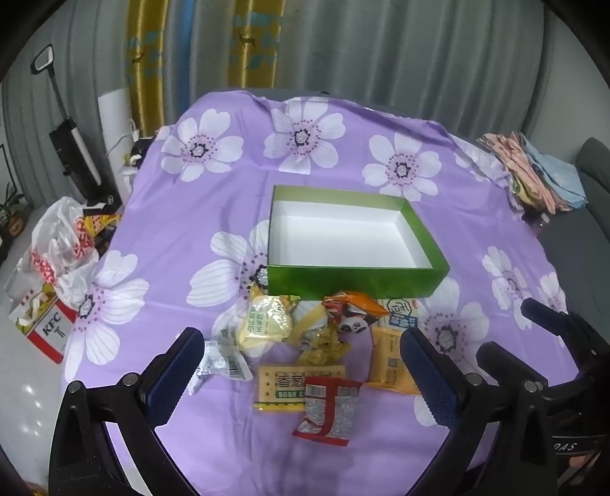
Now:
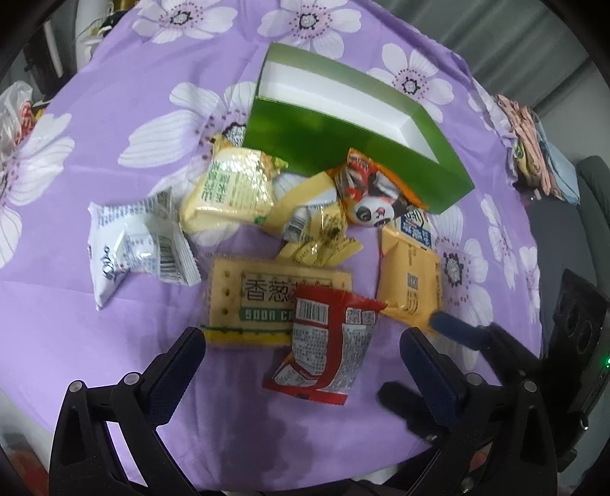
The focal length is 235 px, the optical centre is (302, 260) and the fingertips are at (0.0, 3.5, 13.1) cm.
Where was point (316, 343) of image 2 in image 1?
[318, 407]
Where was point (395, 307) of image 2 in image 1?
[378, 381]
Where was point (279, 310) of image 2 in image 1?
[298, 391]
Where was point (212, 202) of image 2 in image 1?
[254, 332]
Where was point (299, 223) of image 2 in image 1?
[308, 340]
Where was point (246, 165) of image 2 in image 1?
[272, 308]
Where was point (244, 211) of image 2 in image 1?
[274, 335]
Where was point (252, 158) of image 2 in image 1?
[274, 302]
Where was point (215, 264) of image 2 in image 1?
[260, 369]
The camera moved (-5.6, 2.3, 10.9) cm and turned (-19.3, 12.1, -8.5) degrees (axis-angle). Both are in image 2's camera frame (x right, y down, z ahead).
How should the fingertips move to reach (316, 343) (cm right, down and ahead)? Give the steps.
Same point in image 1: (318, 407)
Lens distortion: large, but it has little effect on this depth
Corrected for the turn = (318, 407) rotated by (19.3, -12.1, 8.5) degrees = (255, 312)
Shift in x = 255 - 316 = -61 px
Pixels from centre = 255 - 302 = -47 px
Depth = (focal length * move right - pixels from centre * move ahead) / shift = (235 * (-5.6) - (-47) * 10.9) / (-61) = (-1316 - (-512.3)) / (-61) = -803.7 / (-61) = 13.2 cm
Right of the camera: about 0.8 cm
Down from the camera: about 4.9 cm
From the fingertips = (right, down, depth) - fingertips = (0.8, 4.9, 13.2) - (0.0, 3.5, 13.1) = (0.8, 1.4, 0.1) cm
Is that point where the fingertips would close? maybe
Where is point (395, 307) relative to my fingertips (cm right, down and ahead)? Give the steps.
Same point in image 1: (378, 381)
Lens distortion: large, but it has little effect on this depth
Corrected for the turn = (378, 381) rotated by (19.3, -12.1, 8.5) degrees = (310, 295)
Shift in x = 310 - 395 = -85 px
Pixels from centre = 310 - 302 = 8 px
Depth = (focal length * move right - pixels from centre * move ahead) / shift = (235 * (-5.6) - 8 * 10.9) / (-85) = (-1316 - 87.2) / (-85) = -1403.2 / (-85) = 16.5 cm
Right of the camera: about 7.0 cm
Down from the camera: about 3.5 cm
From the fingertips = (right, down, depth) - fingertips = (7.0, 3.5, 16.5) - (0.0, 3.5, 13.1) = (7.0, 0.0, 3.4) cm
Is that point where the fingertips would close? no
